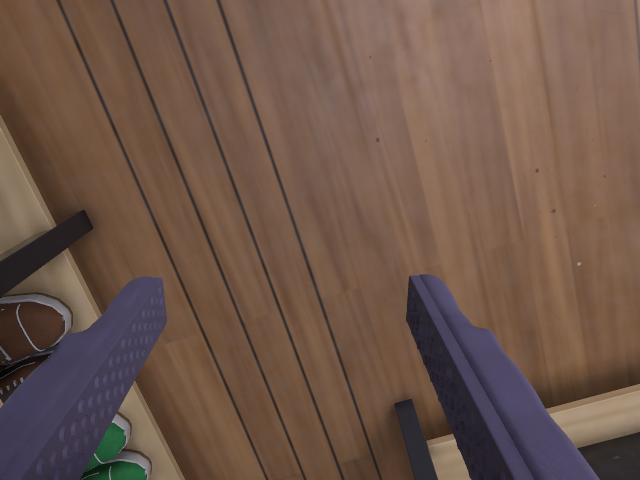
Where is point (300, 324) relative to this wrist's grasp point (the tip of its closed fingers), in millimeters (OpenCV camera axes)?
(-29, 152, 839)

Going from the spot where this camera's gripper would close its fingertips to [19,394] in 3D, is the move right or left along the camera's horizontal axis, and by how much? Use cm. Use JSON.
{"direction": "left", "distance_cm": 5.1}

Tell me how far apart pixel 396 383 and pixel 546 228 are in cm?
44.0

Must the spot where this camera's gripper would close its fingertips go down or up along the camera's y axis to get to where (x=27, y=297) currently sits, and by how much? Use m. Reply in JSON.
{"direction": "down", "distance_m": 0.076}

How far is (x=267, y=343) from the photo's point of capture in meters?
1.018

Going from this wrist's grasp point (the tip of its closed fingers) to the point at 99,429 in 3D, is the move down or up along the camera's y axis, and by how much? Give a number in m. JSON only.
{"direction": "down", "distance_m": 0.023}

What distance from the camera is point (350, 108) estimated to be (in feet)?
2.859

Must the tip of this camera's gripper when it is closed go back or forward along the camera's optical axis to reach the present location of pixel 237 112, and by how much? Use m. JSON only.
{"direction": "forward", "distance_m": 0.702}

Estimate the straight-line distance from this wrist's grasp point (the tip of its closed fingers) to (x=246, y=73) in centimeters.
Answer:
75.5

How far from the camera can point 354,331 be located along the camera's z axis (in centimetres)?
101.4

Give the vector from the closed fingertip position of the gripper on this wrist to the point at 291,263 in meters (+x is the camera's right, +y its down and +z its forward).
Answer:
(-0.044, 0.026, 0.796)

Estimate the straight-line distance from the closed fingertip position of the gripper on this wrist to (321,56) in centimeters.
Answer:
75.3

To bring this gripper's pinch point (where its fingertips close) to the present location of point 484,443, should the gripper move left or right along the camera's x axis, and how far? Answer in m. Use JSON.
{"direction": "right", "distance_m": 0.042}

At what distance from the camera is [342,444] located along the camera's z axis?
3.626 feet

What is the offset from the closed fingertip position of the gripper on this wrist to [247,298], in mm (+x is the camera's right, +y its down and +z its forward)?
(-133, 97, 817)

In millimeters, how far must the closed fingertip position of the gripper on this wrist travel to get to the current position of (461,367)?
70

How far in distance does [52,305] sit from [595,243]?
99.8 centimetres

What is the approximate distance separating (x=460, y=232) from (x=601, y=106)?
0.330m

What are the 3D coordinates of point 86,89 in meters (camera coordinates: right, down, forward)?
(-0.401, -0.258, 0.849)

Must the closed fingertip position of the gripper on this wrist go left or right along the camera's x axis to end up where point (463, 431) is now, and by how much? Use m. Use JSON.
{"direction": "right", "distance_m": 0.042}
